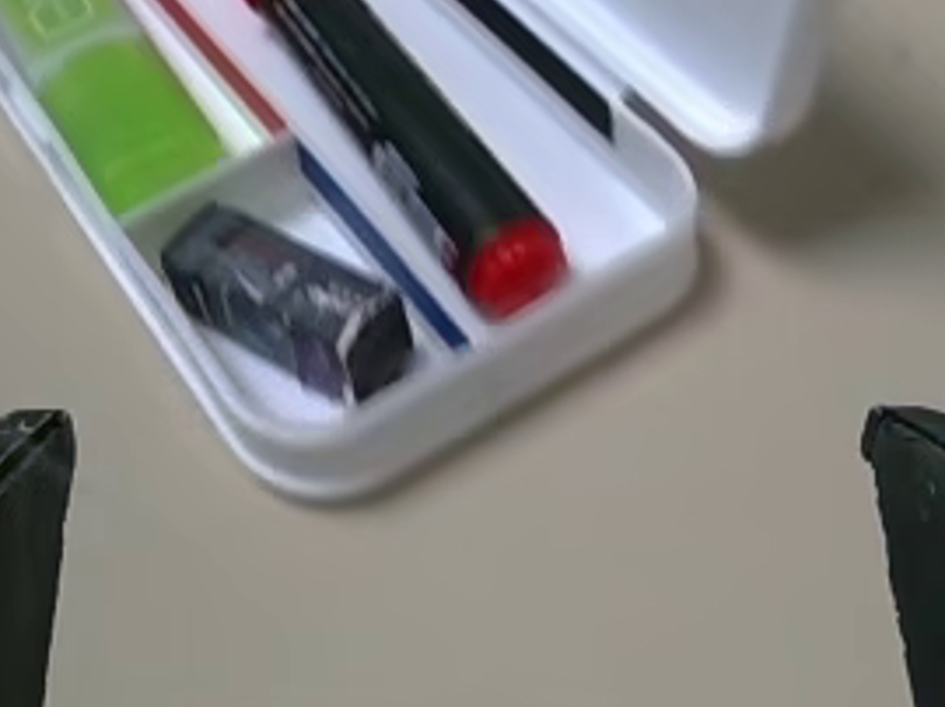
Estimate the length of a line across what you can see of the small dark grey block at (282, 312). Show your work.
Actual size ≈ 1.9 cm
Edge pixels: (257, 354), (319, 253)
Apparent size = √((319 - 257)² + (354 - 253)²) = 119 px
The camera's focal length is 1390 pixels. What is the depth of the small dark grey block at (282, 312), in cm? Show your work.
Depth = focal length · actual size / apparent size = 1390 · 1.9 / 119 = 22.2 cm
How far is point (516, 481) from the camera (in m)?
0.212
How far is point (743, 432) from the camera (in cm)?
21.1
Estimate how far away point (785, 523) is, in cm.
20.1
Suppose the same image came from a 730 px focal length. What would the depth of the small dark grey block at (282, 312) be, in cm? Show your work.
Depth = focal length · actual size / apparent size = 730 · 1.9 / 119 = 11.7 cm
